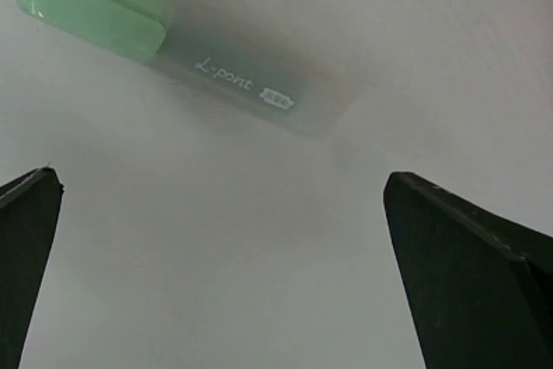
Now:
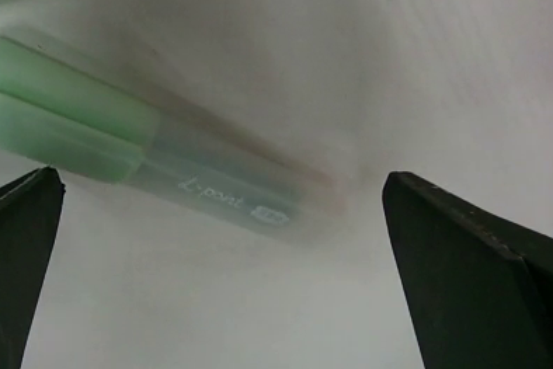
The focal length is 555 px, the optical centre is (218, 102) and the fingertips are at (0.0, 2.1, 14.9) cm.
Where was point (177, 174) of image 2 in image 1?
[194, 55]
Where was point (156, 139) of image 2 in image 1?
[174, 24]
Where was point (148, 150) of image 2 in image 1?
[167, 31]
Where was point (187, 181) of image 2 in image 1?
[202, 62]
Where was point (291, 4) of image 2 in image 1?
out of view
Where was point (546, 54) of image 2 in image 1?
out of view
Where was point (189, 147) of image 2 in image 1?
[202, 33]
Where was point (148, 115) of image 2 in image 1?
[166, 2]
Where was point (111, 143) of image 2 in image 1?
[137, 19]
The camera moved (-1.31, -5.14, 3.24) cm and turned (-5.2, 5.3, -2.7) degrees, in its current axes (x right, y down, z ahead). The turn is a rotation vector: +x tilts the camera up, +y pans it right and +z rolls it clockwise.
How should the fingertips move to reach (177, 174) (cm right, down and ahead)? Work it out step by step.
In image 1: (194, 55)
Lens distortion: small
With the camera's turn undone = (194, 55) rotated by (5.2, -5.3, 2.7) degrees = (145, 1)
Disparity in y = 1 − 174 = -173 px
Pixels from centre = 1 − 102 = -101 px
Depth = (focal length × move down − pixels from centre × move ahead) ÷ disparity = (555 × (-5.14) − (-101) × 3.24) ÷ (-173) = (-2852.7 − (-327.24)) ÷ (-173) = -2525.46 ÷ (-173) = 14.6 cm
Right of the camera = (x − centre x) × depth ÷ focal length = (177 − 218) × 14.6 ÷ 555 = -1.1 cm
Down from the camera = (y − centre y) × depth ÷ focal length = (174 − 102) × 14.6 ÷ 555 = 1.9 cm
Offset = (right, down, depth) − fingertips = (-1.1, 1.9, 14.6) − (0.0, 2.1, 14.9) = (-1.1, -0.2, -0.3) cm
Is that point where the fingertips would close? yes
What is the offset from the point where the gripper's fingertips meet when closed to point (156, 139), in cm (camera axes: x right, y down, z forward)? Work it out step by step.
In image 1: (174, 24)
Lens distortion: small
With the camera's turn undone = (174, 24) rotated by (5.2, -5.3, 2.7) degrees = (126, -33)
Disparity in y = -33 − 139 = -172 px
Pixels from centre = -33 − 102 = -135 px
Depth = (focal length × move down − pixels from centre × move ahead) ÷ disparity = (555 × (-5.14) − (-135) × 3.24) ÷ (-172) = (-2852.7 − (-437.4)) ÷ (-172) = -2415.3 ÷ (-172) = 14.0 cm
Right of the camera = (x − centre x) × depth ÷ focal length = (156 − 218) × 14.0 ÷ 555 = -1.6 cm
Down from the camera = (y − centre y) × depth ÷ focal length = (139 − 102) × 14.0 ÷ 555 = 0.9 cm
Offset = (right, down, depth) − fingertips = (-1.6, 0.9, 14.0) − (0.0, 2.1, 14.9) = (-1.6, -1.2, -0.9) cm
Is that point where the fingertips would close? maybe
